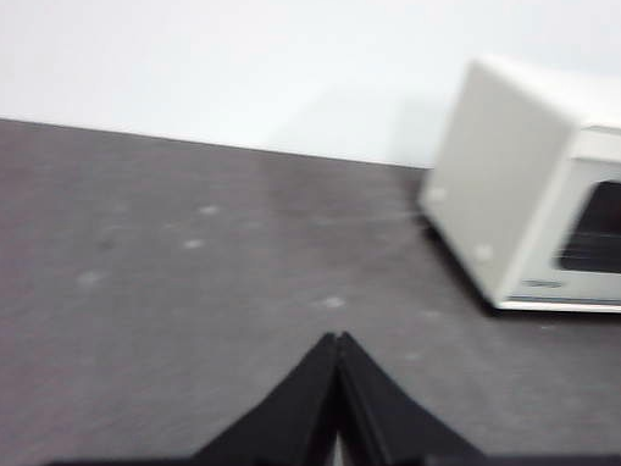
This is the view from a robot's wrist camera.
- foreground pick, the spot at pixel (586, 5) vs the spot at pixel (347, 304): the spot at pixel (347, 304)
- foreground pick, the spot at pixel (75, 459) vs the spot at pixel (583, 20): the spot at pixel (75, 459)
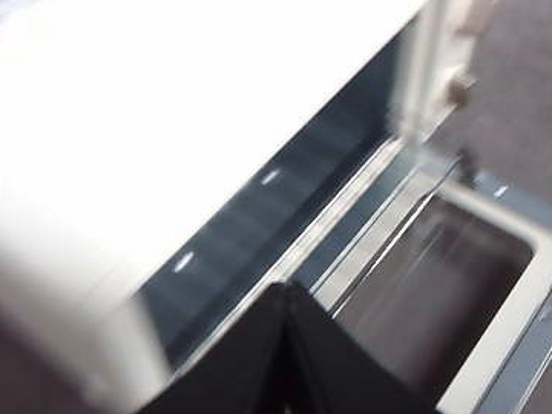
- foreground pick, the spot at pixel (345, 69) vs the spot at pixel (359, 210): the spot at pixel (345, 69)
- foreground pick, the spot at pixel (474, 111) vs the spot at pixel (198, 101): the spot at pixel (198, 101)
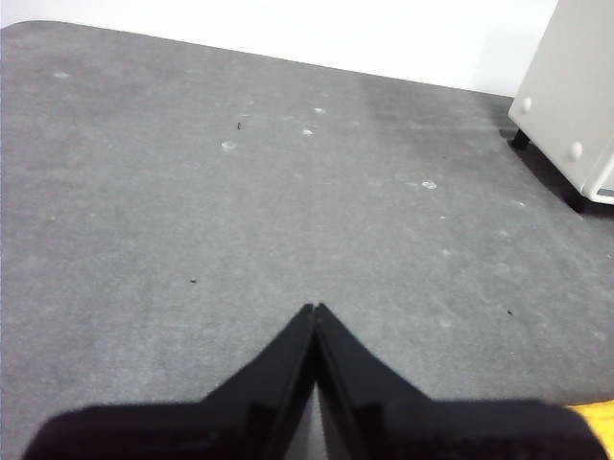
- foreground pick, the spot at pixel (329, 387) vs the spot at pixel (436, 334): the spot at pixel (329, 387)
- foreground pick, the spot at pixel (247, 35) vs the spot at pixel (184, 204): the spot at pixel (184, 204)
